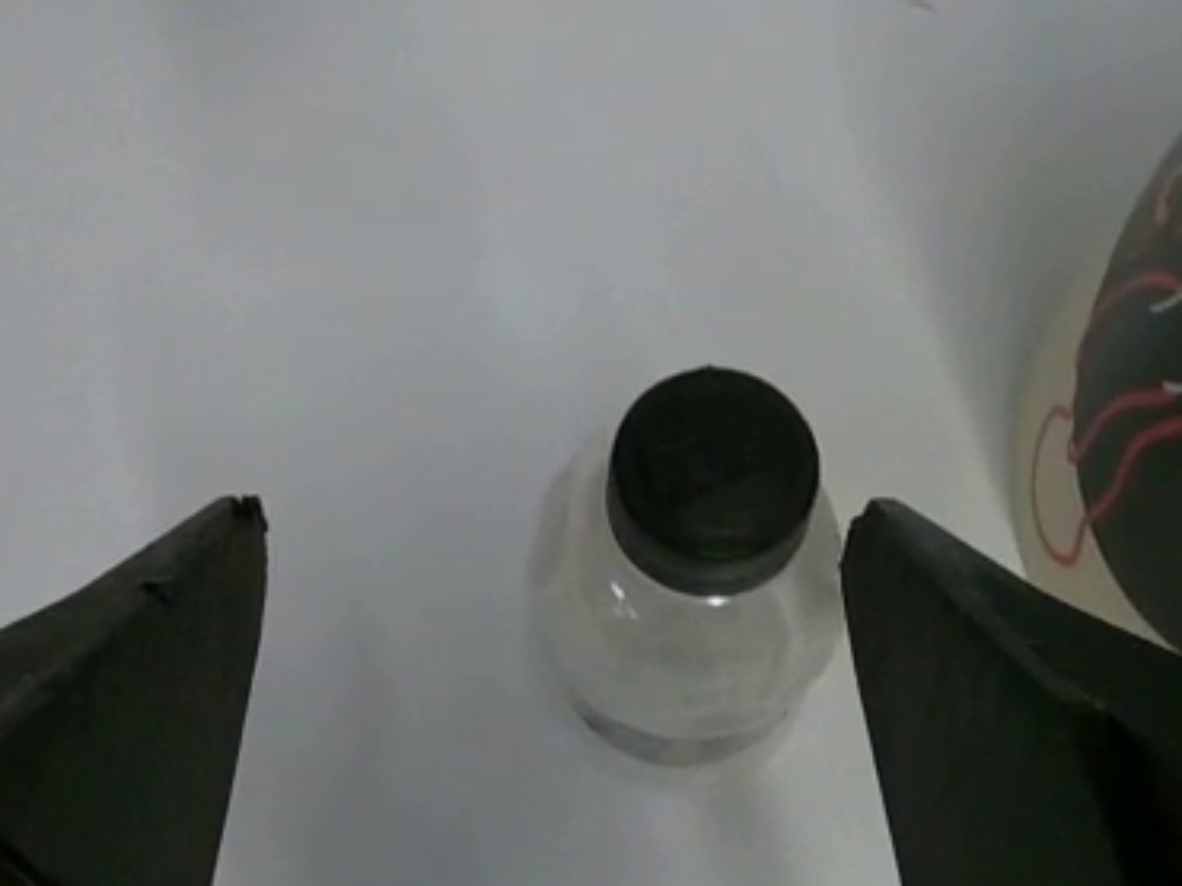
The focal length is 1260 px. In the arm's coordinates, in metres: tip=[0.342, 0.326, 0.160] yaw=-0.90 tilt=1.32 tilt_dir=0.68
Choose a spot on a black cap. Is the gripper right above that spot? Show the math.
Black cap: at (715, 450)
Where the gripper would land: (572, 666)
Offset right in the image ≈ 0.021 m
Offset up in the image ≈ 0.019 m
Image right, in the arm's axes = (cos(yaw), sin(yaw)) = (cos(-0.90), sin(-0.90)) = (0.622, -0.783)
Image up, in the arm's axes = (-sin(yaw), cos(yaw)) = (0.783, 0.622)
Move = offset right · image right + offset up · image up = 0.021 · (0.622, -0.783) + 0.019 · (0.783, 0.622) = (0.028, -0.005) m
Target = tip + move = (0.342, 0.326) + (0.028, -0.005) = (0.370, 0.321) m
Distance to move = √(0.028² + (-0.005)²) = 0.028 m
Lined up (within 0.02 m)? 0.028 ≥ 0.02, so no
